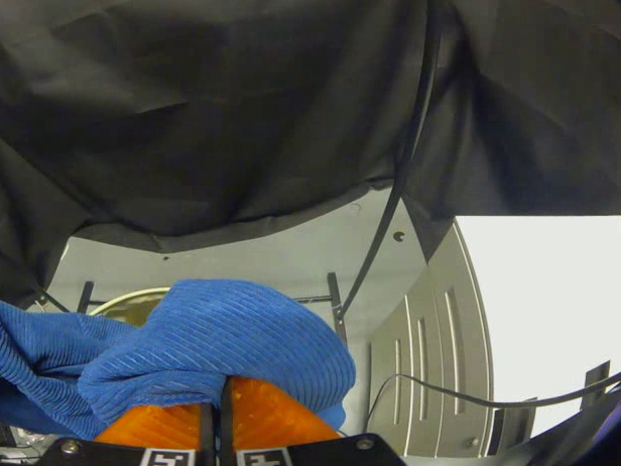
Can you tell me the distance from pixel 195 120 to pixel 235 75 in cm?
22.0

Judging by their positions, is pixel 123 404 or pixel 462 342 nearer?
pixel 123 404

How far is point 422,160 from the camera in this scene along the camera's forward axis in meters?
1.303

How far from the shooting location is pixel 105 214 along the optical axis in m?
1.167

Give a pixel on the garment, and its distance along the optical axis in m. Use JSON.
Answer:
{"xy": [173, 350], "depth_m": 0.104}

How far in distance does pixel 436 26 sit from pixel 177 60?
0.771m

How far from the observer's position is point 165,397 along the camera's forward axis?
0.093 m

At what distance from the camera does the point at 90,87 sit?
0.724 metres

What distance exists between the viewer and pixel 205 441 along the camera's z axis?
0.252 ft

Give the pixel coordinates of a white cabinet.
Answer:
[545,320]

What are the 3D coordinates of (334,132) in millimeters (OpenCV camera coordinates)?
(103, -412, 1151)

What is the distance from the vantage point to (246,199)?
130.1 cm

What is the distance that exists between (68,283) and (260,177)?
1055 millimetres

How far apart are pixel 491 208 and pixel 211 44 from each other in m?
1.096

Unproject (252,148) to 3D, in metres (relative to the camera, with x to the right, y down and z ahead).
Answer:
(-0.197, -0.339, 1.105)

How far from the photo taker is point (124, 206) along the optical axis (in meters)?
1.162

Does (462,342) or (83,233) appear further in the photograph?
(83,233)

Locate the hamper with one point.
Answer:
[127, 303]

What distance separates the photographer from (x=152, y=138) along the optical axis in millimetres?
951

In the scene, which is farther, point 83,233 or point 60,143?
point 83,233
